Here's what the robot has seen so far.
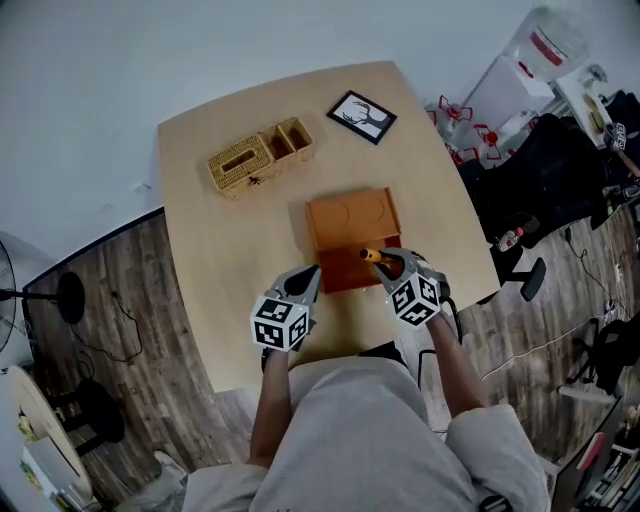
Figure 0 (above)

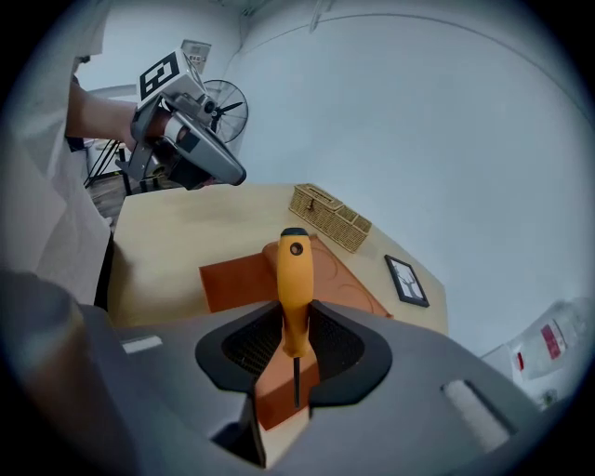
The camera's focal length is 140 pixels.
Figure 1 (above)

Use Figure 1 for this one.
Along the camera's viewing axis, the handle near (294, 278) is 10.5 centimeters out.
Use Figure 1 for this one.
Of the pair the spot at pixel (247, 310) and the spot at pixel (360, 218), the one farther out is the spot at pixel (360, 218).
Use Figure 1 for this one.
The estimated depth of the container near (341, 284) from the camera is 24.7 centimeters.
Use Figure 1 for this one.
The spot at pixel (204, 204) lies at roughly 40.6 centimeters from the camera.
